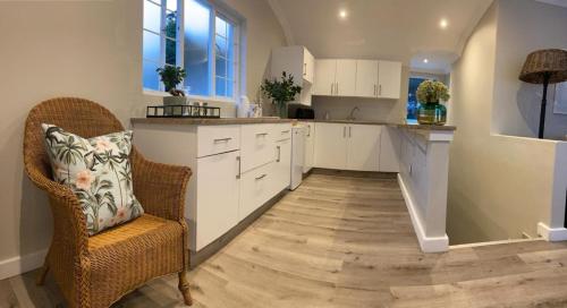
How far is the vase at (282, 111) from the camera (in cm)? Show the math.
Edge pixels: (282, 101), (282, 118)
Physical size ≈ 23.5 cm
Size in pixels = 118 − 101 = 17 px
Focal length ≈ 310 px
Distance = focal length × physical size ÷ size in pixels = 310 × 23.5 ÷ 17 = 428.5 cm
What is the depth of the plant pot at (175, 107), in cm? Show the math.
Edge pixels: (162, 104), (187, 104)
Physical size ≈ 15.9 cm
Size in pixels = 187 − 162 = 25 px
Distance = focal length × physical size ÷ size in pixels = 310 × 15.9 ÷ 25 = 197.2 cm
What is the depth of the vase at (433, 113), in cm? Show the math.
Edge pixels: (417, 113), (446, 113)
Physical size ≈ 23.6 cm
Size in pixels = 446 − 417 = 29 px
Distance = focal length × physical size ÷ size in pixels = 310 × 23.6 ÷ 29 = 252.3 cm
